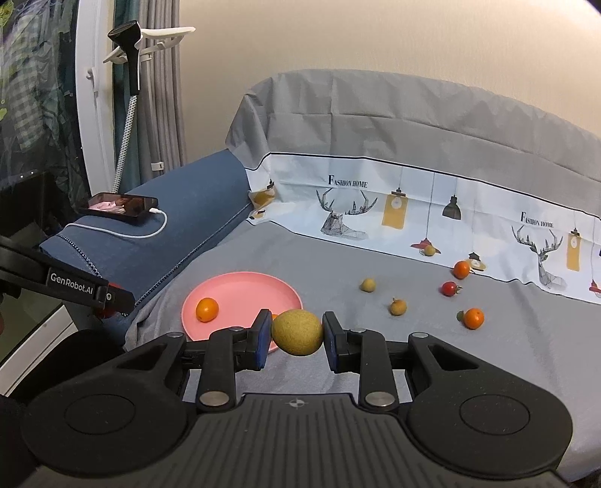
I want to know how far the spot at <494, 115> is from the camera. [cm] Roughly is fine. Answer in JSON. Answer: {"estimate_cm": 60}
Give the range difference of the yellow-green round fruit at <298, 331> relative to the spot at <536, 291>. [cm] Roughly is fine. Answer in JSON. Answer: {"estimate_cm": -36}
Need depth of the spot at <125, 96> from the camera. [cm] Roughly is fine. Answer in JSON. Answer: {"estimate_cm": 76}
